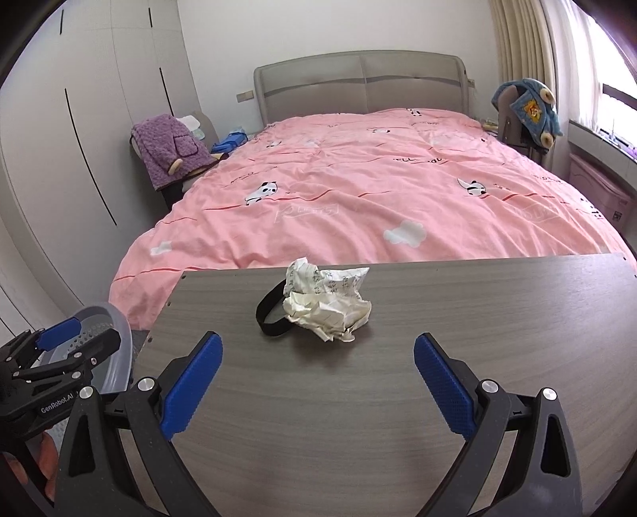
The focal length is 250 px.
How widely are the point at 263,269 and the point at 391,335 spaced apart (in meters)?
0.166

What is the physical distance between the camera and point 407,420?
14.3 centimetres

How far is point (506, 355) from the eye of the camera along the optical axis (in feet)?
0.510

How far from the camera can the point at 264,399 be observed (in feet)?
0.569

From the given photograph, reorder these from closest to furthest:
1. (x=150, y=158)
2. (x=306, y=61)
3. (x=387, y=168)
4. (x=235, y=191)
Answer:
(x=387, y=168), (x=235, y=191), (x=150, y=158), (x=306, y=61)

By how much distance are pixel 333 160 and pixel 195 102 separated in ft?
6.824

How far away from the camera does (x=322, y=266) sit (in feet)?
0.916

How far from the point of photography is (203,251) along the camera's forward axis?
1.581 feet

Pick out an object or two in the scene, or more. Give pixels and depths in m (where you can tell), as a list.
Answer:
- bed [358,191]: 0.535 m
- black band [271,318]
- crumpled paper ball [331,302]: 0.181 m
- blue plush jacket [530,107]
- grey padded headboard [358,84]: 1.591 m

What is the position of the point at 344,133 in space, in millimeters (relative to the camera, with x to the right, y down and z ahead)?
(132, -681, 1115)

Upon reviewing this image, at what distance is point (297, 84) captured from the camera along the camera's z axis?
1.634 metres

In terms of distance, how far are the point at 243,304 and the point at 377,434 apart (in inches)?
7.29

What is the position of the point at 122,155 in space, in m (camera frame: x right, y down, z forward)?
(-1.257, -0.712, 1.066)

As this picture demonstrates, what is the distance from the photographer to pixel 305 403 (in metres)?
0.167

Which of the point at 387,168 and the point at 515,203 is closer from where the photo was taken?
the point at 515,203

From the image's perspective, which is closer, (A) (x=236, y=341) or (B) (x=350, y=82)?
(A) (x=236, y=341)

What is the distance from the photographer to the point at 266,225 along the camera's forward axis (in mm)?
518

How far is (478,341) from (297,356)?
161 millimetres
